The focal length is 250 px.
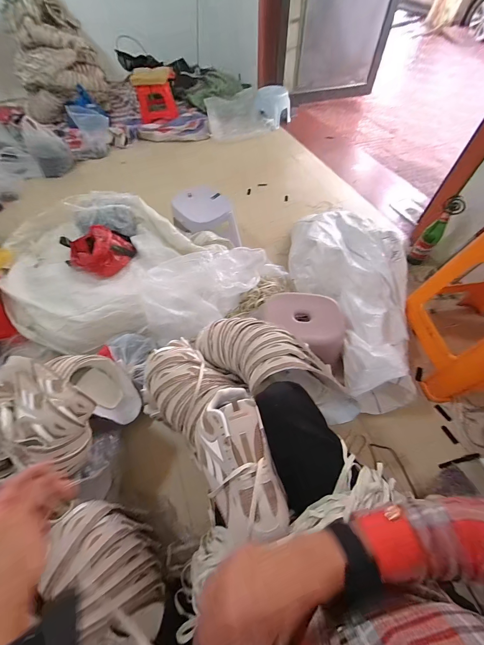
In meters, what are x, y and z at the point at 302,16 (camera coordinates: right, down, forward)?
(0.448, -2.276, 1.858)

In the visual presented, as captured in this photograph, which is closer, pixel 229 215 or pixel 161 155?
pixel 229 215

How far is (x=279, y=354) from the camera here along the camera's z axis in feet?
1.82

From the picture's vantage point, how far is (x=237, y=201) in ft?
5.08

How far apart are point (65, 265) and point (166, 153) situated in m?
1.52

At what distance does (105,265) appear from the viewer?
94.3 cm

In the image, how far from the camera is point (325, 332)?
85.5 cm

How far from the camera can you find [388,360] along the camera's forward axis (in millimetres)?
718

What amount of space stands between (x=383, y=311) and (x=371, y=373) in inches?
10.13

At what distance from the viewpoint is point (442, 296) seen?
1114 mm

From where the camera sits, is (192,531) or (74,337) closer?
(192,531)

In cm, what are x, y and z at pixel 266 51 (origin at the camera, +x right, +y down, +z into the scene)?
(18.8, -209.3, 192.9)

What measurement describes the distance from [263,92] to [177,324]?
6.994 feet

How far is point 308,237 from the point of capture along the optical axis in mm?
1051

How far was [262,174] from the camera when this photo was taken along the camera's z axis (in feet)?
6.10

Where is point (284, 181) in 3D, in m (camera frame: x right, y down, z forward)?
(0.305, -1.016, 1.796)

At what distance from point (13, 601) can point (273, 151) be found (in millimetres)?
2255

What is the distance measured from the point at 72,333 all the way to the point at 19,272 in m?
0.35

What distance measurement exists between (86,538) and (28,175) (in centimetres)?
233.7

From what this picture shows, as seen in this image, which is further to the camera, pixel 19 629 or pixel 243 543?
pixel 243 543

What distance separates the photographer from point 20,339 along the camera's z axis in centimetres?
99.4

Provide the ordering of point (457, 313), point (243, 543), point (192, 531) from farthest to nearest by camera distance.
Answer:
point (457, 313)
point (192, 531)
point (243, 543)

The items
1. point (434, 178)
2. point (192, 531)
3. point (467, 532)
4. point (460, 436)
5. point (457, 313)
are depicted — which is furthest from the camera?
point (434, 178)
